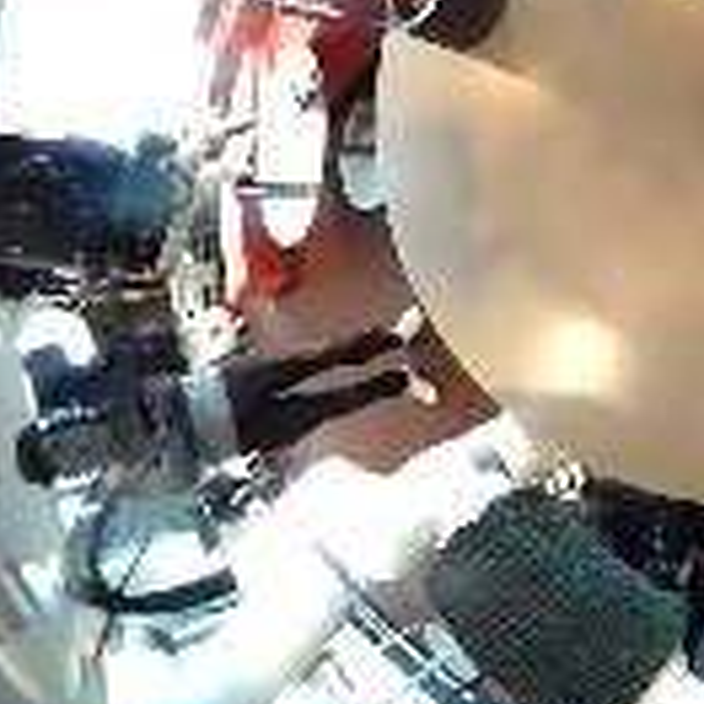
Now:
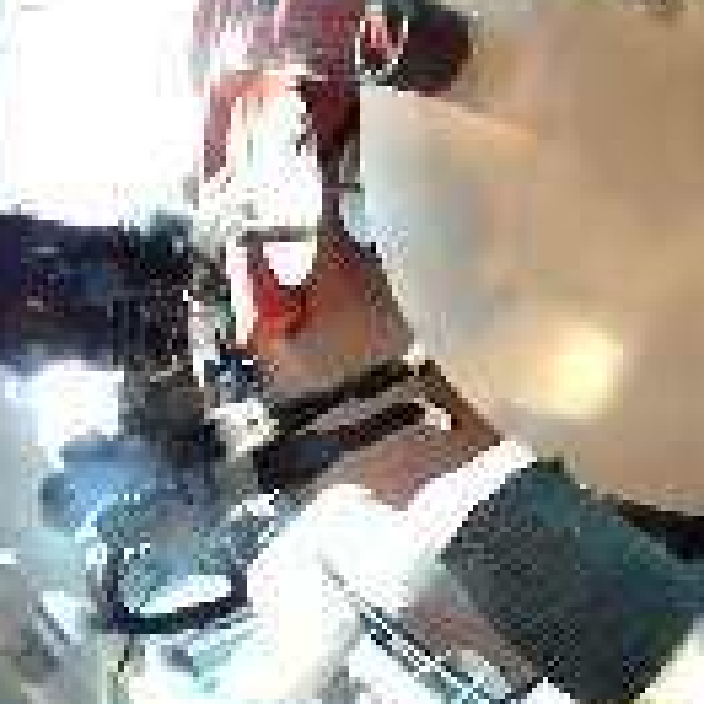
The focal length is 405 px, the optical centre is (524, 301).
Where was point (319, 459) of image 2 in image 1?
[302, 422]
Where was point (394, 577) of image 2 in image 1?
[380, 552]
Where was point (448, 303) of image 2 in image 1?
[455, 266]
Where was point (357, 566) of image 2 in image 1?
[337, 532]
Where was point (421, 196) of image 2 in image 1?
[437, 155]
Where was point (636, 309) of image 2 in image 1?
[649, 289]
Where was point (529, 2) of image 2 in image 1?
out of view
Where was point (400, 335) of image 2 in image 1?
[396, 302]
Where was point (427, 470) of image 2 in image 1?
[418, 438]
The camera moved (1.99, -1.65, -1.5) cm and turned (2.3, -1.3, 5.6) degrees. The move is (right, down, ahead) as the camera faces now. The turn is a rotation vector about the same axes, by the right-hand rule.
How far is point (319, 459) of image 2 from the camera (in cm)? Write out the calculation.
In image 1: (302, 422)
Lens distortion: too large to triangulate
Depth ≈ 144.1 cm
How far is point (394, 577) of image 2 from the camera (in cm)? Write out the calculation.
In image 1: (380, 552)
Lens distortion: too large to triangulate
Depth ≈ 33.2 cm
